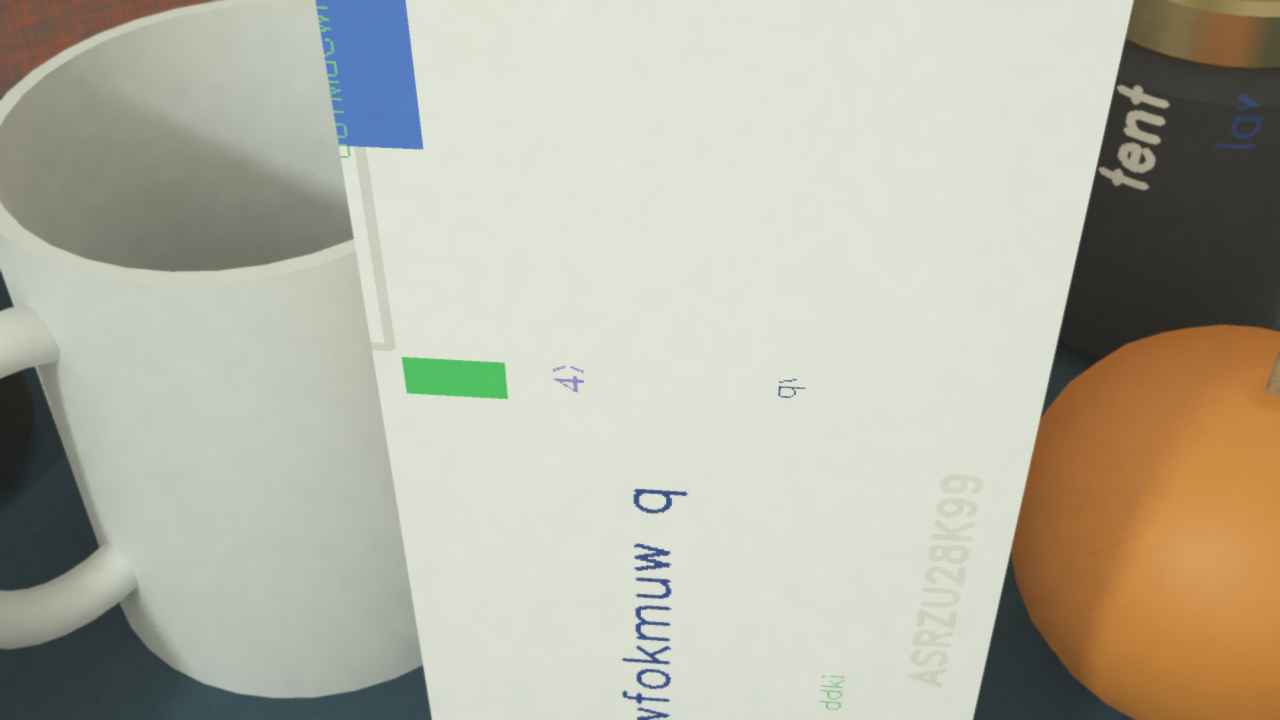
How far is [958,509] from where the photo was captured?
0.18m

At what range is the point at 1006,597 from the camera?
0.31 meters

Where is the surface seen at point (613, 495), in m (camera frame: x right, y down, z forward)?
(-0.003, 0.016, 0.189)

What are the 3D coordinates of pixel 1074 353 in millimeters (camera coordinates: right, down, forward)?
(101, -2, 366)

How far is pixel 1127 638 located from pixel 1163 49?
0.395ft

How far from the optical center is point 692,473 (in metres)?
0.19

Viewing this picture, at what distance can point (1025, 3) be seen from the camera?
0.464ft

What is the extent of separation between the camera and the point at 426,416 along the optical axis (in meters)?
0.18

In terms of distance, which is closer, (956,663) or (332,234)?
(956,663)

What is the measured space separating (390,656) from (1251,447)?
6.14 inches

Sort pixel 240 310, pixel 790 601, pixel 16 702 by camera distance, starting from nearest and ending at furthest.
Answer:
1. pixel 790 601
2. pixel 240 310
3. pixel 16 702

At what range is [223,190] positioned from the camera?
1.028 ft

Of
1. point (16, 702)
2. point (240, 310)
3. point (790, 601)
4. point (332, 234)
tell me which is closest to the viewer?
point (790, 601)

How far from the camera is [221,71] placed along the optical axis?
29.7 centimetres

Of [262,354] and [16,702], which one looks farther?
[16,702]

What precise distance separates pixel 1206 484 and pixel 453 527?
4.88 inches

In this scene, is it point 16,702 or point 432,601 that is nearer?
point 432,601

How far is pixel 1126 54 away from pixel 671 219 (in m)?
0.19

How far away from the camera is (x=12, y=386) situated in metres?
0.33

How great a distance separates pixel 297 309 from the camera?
236 mm

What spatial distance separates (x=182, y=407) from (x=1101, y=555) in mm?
149

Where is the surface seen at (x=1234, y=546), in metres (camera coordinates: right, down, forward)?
(0.092, 0.029, 0.244)

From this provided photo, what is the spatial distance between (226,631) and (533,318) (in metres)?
0.14
